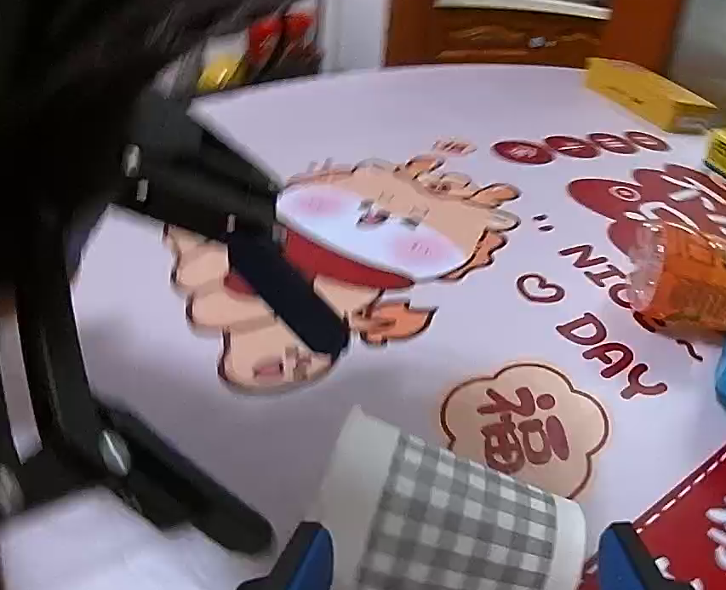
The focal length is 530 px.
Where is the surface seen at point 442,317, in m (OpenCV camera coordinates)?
(0.045, 0.013, 0.295)

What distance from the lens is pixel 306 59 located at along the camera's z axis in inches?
56.14

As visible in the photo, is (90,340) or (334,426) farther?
(90,340)

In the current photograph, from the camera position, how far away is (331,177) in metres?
0.429

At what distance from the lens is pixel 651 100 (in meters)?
0.602

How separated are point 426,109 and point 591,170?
20.0 cm

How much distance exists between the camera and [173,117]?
0.173 meters

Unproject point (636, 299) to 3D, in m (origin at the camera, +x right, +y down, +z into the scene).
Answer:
(0.169, -0.002, 0.294)

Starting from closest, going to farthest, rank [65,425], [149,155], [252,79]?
[65,425] → [149,155] → [252,79]

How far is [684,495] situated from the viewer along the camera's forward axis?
201 millimetres

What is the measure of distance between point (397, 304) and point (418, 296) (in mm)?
14

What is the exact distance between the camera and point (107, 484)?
3.95 inches

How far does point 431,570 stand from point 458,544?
0.011m

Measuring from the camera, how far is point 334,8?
1.581 m

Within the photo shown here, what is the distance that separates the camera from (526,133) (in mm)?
525

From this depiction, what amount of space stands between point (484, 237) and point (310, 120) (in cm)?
27.0

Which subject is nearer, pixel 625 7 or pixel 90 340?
pixel 90 340

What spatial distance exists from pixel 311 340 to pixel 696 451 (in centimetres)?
20.1

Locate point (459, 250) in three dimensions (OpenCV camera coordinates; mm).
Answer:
(64, -30, 347)

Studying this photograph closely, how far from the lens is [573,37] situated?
5.335 ft

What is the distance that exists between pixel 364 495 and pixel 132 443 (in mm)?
66

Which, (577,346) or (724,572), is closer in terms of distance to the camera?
(724,572)

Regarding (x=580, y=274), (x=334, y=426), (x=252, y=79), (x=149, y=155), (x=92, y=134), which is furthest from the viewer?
(x=252, y=79)
